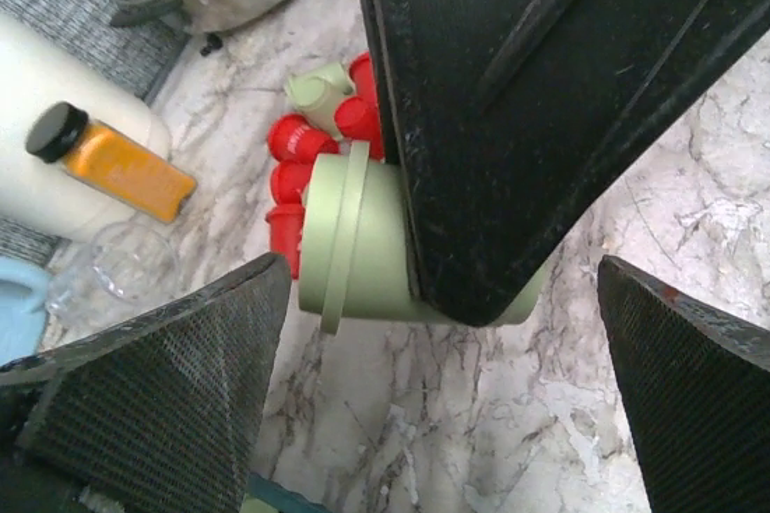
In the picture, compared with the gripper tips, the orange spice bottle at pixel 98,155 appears higher.
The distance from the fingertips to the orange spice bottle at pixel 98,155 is 33.0 cm.
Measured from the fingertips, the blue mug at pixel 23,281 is 39.4 cm away.
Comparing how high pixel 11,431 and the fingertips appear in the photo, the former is lower.
